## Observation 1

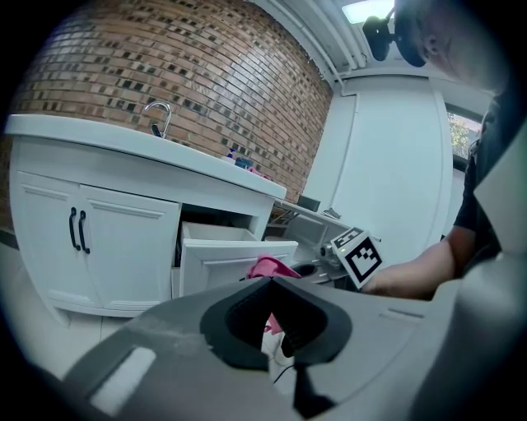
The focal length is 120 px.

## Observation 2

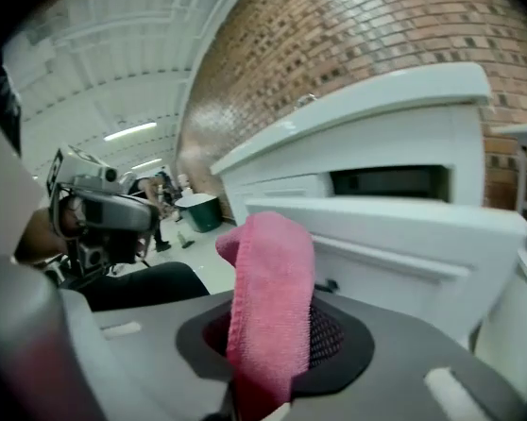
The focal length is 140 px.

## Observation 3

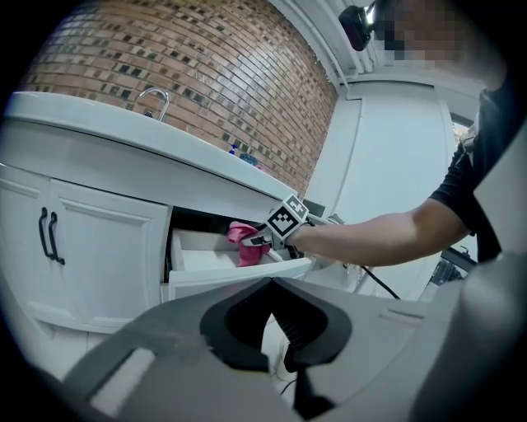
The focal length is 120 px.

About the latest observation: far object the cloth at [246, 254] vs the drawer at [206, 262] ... cloth
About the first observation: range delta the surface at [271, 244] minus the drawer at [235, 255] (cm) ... 6.2
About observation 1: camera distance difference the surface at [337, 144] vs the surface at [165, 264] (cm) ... 83.5
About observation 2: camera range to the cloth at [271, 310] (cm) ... 7.0
